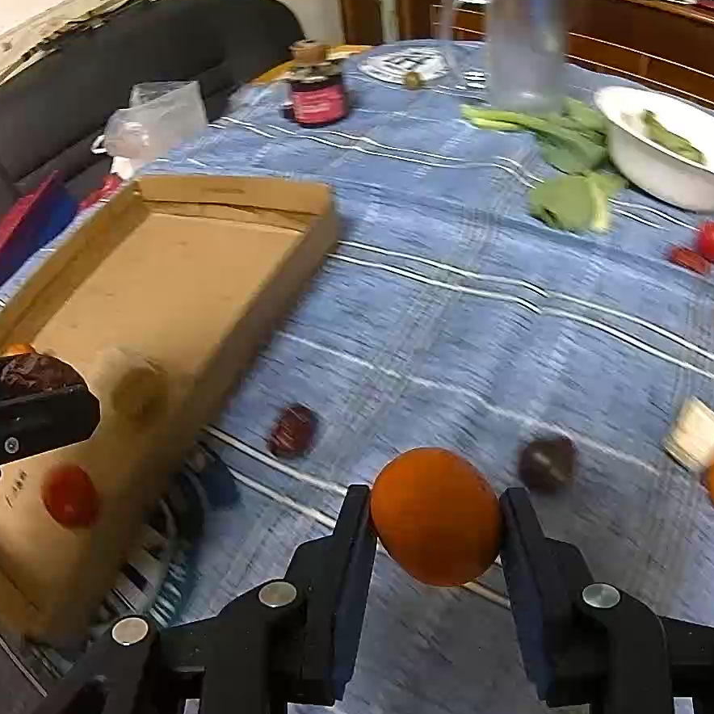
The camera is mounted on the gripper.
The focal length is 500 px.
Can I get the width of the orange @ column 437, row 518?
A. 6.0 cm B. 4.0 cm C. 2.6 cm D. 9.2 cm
C.
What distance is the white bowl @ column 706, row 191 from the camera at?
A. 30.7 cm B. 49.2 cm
A.
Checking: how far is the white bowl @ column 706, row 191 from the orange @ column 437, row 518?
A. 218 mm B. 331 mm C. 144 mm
B.
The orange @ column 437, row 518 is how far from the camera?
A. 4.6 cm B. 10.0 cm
B.
